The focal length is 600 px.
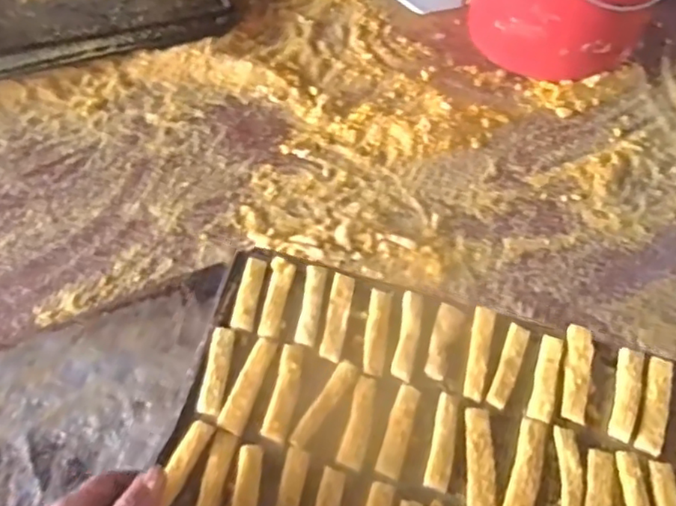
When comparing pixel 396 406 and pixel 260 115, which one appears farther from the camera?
pixel 260 115

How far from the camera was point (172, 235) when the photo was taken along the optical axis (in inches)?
29.79

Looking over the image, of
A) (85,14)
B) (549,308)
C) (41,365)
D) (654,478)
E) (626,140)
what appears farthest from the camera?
(85,14)

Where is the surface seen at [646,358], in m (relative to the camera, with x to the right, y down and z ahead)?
(0.254, 0.086, 0.494)

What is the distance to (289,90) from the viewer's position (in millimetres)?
913

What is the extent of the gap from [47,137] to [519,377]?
718 mm

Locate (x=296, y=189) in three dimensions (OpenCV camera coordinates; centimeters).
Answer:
(-5.6, -8.7, 80.3)

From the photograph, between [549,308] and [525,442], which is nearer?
[525,442]

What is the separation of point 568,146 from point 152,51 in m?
0.658

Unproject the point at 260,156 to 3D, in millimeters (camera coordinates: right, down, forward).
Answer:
(-109, -138, 840)

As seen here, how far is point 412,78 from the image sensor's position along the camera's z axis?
94.5 centimetres

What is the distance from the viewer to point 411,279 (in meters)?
0.727

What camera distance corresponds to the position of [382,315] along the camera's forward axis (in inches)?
20.56

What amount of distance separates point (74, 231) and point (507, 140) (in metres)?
0.607

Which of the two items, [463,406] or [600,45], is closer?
[463,406]

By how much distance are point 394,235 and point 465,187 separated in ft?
0.439

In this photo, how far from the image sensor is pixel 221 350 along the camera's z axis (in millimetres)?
505

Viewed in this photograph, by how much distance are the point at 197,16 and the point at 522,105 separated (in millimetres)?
546

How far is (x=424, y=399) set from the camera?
48.8 centimetres

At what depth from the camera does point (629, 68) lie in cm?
96.9

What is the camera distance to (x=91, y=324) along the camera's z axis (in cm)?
66.5

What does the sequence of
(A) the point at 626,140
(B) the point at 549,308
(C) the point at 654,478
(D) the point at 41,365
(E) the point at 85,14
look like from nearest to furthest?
(C) the point at 654,478
(D) the point at 41,365
(B) the point at 549,308
(A) the point at 626,140
(E) the point at 85,14

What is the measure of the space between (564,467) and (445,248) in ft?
1.119
